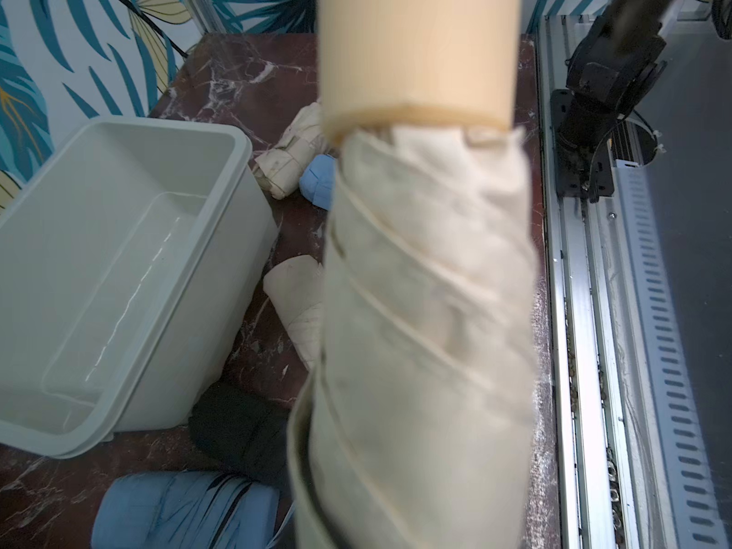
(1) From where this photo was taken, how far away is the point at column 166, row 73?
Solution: The camera is 0.687 meters from the point at column 166, row 73.
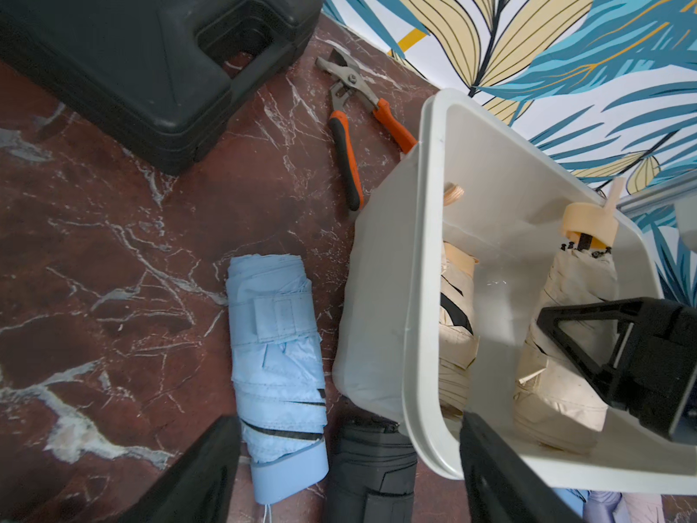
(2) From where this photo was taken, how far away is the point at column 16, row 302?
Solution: The camera is 0.177 meters from the point at column 16, row 302.
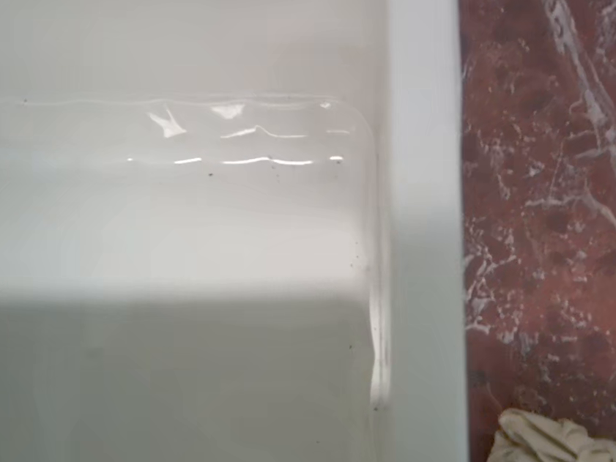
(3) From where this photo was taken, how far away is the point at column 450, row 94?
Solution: The camera is 0.081 meters from the point at column 450, row 94.
